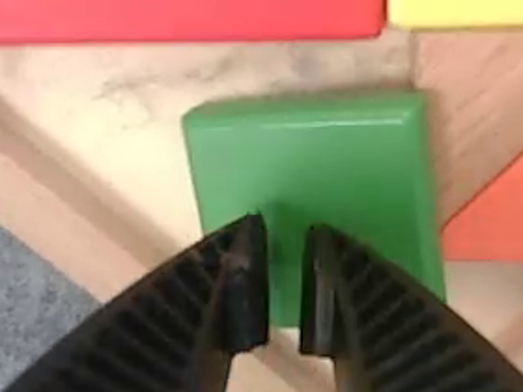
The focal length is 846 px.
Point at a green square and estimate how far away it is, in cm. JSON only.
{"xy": [312, 167], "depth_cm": 12.5}
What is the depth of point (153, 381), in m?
0.092
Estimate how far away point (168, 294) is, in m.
0.106
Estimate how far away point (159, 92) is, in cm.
13.0
